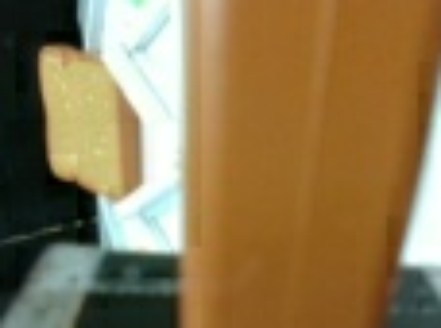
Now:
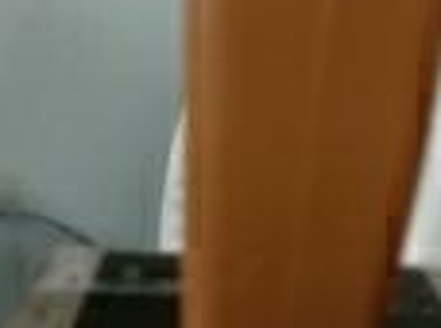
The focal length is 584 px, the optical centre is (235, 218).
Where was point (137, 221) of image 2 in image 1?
out of view
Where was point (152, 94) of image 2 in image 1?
out of view
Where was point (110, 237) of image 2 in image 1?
out of view
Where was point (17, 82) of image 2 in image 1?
out of view
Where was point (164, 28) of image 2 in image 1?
out of view
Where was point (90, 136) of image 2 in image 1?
out of view
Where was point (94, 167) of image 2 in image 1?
out of view
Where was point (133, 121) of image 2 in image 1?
out of view
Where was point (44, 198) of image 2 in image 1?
out of view
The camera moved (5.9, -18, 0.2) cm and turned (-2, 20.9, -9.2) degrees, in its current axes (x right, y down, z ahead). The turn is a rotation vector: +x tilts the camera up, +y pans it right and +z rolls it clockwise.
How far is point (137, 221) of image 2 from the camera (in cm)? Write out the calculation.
Same point in image 1: out of view, so can't triangulate
Estimated depth ≈ 25.3 cm
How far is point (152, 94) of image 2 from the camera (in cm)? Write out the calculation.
Same point in image 1: out of view, so can't triangulate
Estimated depth ≈ 24.2 cm
